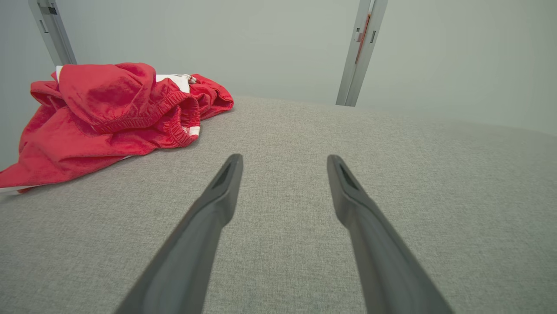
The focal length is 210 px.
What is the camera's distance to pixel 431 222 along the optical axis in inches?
8.72

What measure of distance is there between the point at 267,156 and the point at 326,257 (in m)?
0.142

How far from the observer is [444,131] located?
39.9cm

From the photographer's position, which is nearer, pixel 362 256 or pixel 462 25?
pixel 362 256

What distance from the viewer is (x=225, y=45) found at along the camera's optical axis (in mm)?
690

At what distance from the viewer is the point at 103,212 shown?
0.677 feet

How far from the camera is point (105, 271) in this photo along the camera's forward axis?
6.55 inches

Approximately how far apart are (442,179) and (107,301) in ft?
1.234

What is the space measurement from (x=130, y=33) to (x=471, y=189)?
954mm

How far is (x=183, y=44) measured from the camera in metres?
0.695

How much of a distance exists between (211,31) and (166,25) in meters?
0.145

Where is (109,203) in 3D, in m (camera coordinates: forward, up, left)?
(0.214, -0.055, 0.174)

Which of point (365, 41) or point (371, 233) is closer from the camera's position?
point (371, 233)

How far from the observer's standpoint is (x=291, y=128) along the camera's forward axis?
0.349 metres

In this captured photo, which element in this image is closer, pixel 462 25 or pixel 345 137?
pixel 345 137

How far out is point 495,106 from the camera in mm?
747

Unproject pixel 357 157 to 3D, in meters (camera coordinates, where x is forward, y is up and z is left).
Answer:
(0.298, -0.010, -0.111)

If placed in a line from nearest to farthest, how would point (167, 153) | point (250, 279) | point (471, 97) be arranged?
point (250, 279)
point (167, 153)
point (471, 97)

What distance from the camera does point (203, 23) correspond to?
0.657 m

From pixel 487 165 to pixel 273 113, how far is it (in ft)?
1.149

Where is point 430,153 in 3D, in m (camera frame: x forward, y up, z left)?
(0.323, -0.005, -0.234)

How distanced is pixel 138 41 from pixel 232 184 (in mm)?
848

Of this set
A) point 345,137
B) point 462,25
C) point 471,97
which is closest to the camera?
point 345,137
